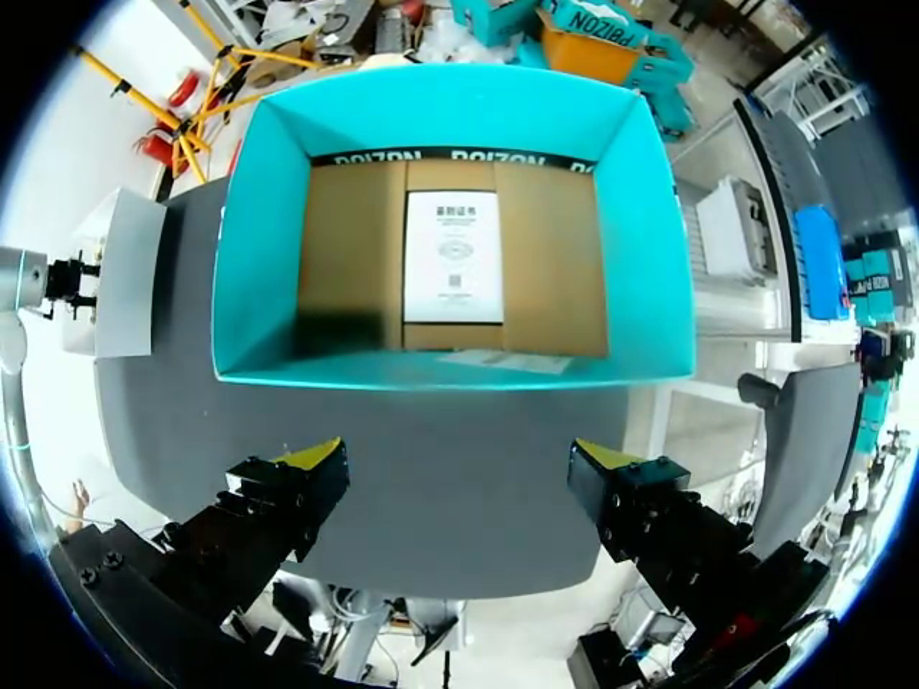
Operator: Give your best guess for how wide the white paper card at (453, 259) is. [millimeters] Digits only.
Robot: 111
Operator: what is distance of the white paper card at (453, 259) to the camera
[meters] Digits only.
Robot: 0.345
